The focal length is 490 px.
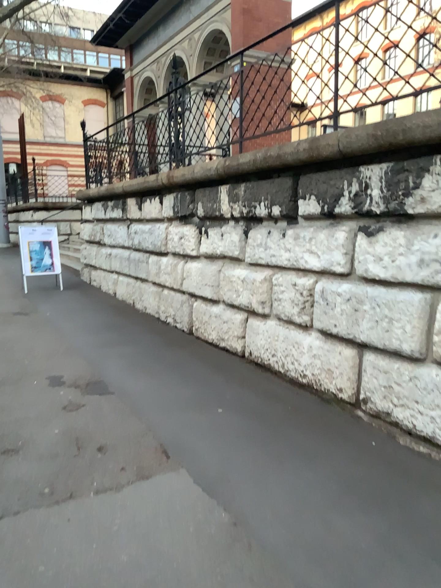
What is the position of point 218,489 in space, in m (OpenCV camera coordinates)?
(-0.01, 1.08, 2.62)

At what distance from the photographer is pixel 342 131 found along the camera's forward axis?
3.41 metres

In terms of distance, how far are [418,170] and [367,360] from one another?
1296 millimetres

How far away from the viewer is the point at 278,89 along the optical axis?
4289mm

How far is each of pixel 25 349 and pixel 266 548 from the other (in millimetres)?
3624

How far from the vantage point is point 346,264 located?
355cm

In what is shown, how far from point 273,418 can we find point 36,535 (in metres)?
1.75

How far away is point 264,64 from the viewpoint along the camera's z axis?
448cm

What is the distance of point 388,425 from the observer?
322 centimetres

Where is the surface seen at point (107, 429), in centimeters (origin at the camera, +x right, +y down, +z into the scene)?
(-76, 96, 331)

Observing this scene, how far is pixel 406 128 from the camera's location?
2.95m

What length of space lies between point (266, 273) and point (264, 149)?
43.1 inches

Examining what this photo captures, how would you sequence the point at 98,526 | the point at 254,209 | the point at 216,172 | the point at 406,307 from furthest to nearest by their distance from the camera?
the point at 216,172 > the point at 254,209 > the point at 406,307 > the point at 98,526

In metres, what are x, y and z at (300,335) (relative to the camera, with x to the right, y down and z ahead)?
(0.66, 0.39, 3.99)

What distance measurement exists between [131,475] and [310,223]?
2.30 metres

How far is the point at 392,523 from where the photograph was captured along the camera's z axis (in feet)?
7.64

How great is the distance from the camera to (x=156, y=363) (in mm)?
4680

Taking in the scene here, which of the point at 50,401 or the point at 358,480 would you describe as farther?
the point at 50,401

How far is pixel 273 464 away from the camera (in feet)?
9.41

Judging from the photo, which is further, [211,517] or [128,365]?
[128,365]

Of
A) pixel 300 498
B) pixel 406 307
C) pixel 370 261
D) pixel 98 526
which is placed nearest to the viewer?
pixel 98 526

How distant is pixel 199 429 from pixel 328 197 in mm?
1944

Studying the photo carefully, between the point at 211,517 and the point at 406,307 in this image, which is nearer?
the point at 211,517
